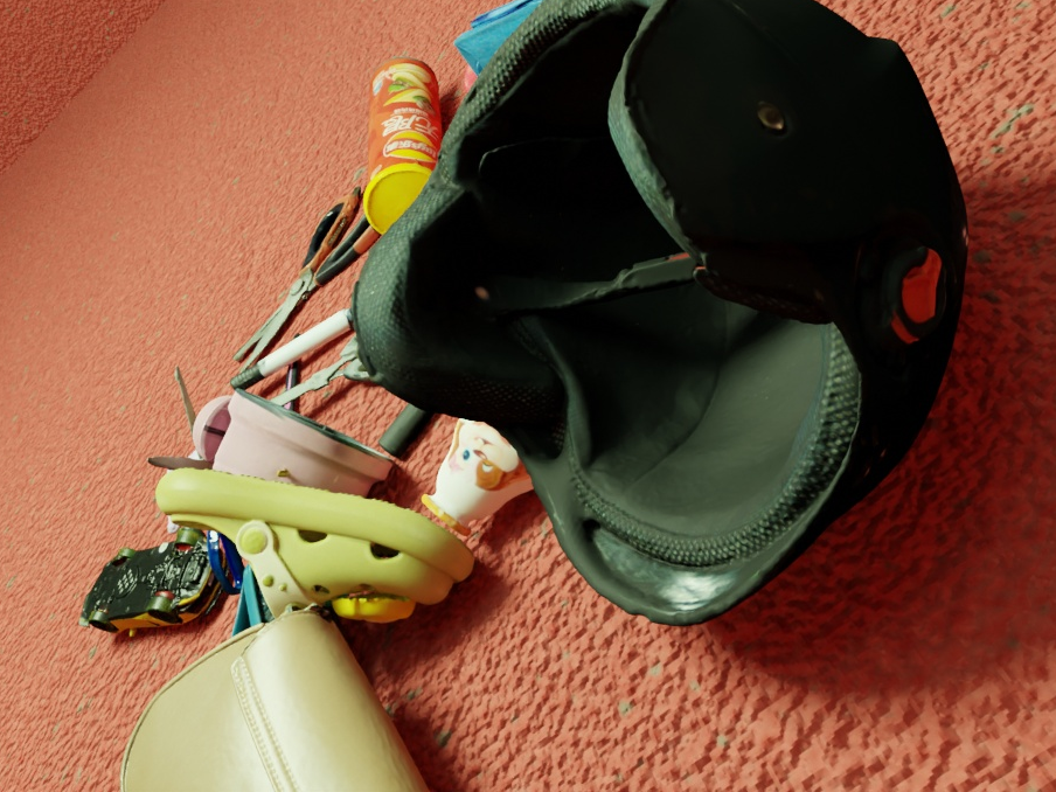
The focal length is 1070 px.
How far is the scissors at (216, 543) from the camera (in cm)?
78.4
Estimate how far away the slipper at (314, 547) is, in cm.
62.0
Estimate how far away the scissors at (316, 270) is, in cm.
101.4
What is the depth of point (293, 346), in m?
0.911
